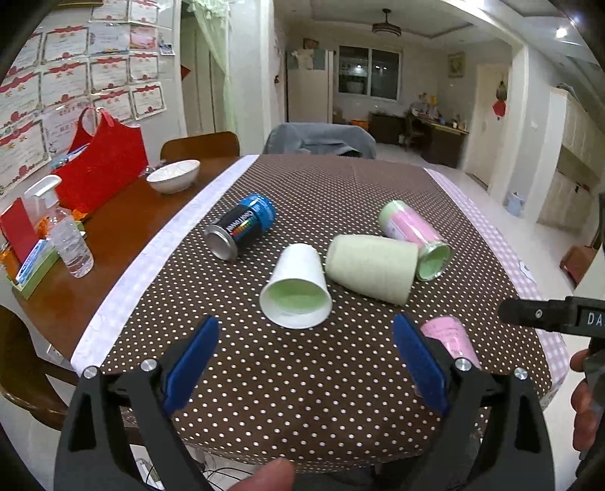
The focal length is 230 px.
### How far away from the viewer does the spot at x=297, y=346 sit? A rough figure will do.
237 mm

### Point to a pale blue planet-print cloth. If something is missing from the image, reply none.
none

### the depth at the spot at x=277, y=137? A rough figure will do.
973 mm

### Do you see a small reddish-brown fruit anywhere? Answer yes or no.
no

### Where in the image can you see the dark can? If something is missing from the image, reply none.
x=242, y=228

### Point to a pale green cup, then give the depth in millimetres. If something is missing from the image, reply none.
x=373, y=268, 254 mm

